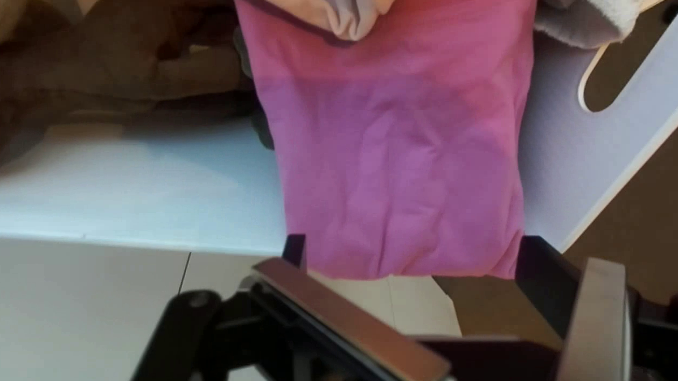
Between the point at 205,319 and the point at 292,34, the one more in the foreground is the point at 205,319.
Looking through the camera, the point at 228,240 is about 9 inches away.
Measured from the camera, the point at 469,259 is 10 inches away.
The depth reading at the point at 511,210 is 9 inches.
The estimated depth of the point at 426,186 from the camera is 9 inches.
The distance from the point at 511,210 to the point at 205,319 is 8 inches.
